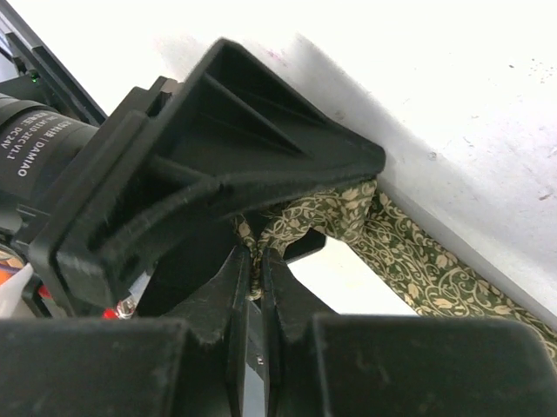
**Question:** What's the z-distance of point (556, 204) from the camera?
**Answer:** ~12 cm

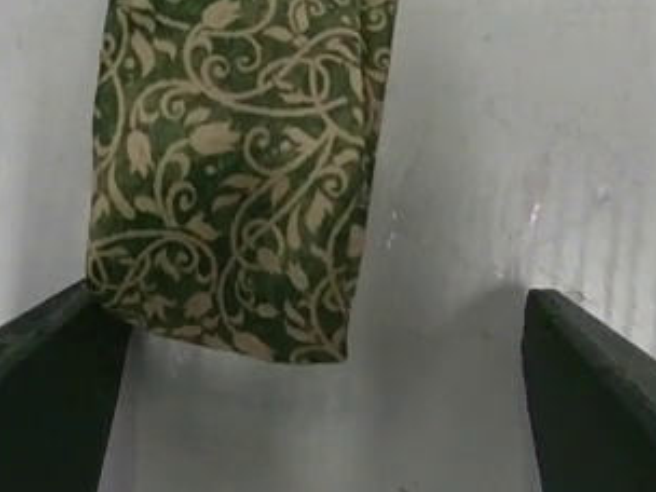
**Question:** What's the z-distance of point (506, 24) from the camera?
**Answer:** ~16 cm

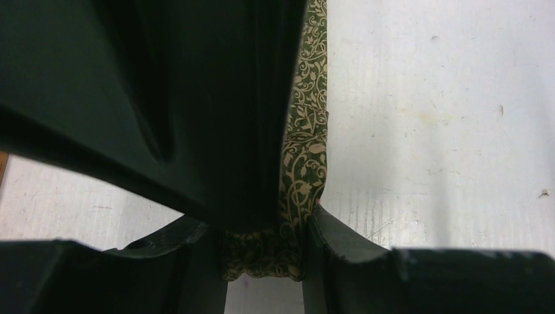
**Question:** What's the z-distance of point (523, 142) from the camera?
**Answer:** ~16 cm

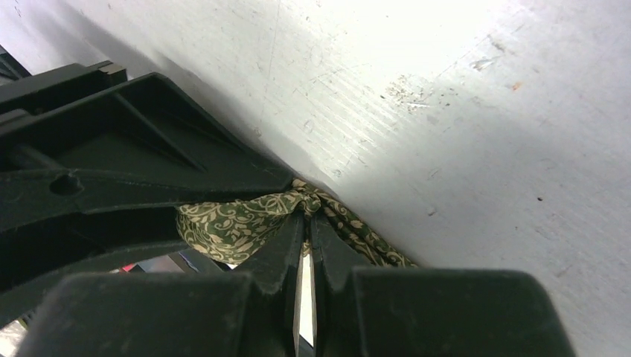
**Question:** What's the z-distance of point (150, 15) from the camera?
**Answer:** ~15 cm

